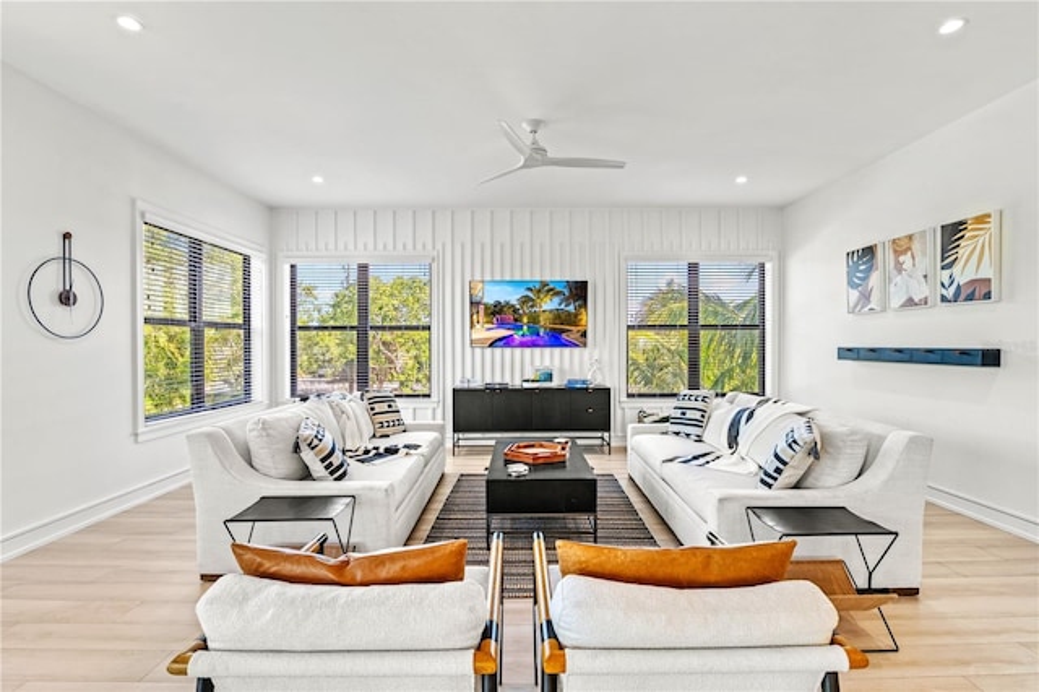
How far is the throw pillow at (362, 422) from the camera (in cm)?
444.9
